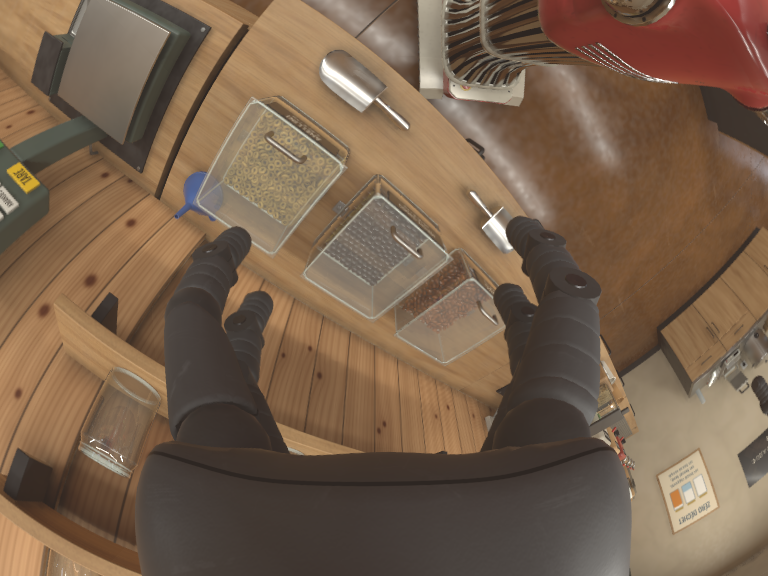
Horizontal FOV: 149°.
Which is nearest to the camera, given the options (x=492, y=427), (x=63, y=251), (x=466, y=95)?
(x=492, y=427)

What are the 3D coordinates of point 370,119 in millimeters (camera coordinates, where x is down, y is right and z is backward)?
(-333, -27, -519)

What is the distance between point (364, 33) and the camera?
3.193ft

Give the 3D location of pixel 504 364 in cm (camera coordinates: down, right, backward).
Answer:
(29.2, 46.0, -104.1)

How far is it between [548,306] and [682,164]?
2573mm

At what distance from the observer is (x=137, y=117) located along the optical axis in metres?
0.40

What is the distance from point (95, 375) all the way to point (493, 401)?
139.8 cm

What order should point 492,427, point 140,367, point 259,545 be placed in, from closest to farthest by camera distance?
point 259,545 < point 492,427 < point 140,367

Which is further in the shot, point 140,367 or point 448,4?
point 448,4

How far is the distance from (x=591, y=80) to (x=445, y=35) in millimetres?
917

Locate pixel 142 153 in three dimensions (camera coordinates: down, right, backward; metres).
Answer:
(-0.329, -0.591, -0.500)

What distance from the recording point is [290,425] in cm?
55.9

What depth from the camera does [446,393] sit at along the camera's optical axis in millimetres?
1069

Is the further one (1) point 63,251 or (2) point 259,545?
(1) point 63,251

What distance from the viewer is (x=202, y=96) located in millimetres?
471

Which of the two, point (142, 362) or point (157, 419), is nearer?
point (142, 362)

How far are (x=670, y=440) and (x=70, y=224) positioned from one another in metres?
4.53

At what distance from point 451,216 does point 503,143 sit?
0.98 metres

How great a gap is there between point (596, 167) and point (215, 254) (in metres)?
1.95

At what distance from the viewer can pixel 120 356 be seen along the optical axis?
10.14 inches

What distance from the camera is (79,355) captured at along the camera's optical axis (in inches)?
10.60

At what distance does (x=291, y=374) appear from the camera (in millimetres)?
646

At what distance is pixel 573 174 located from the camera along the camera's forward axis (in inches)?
54.58
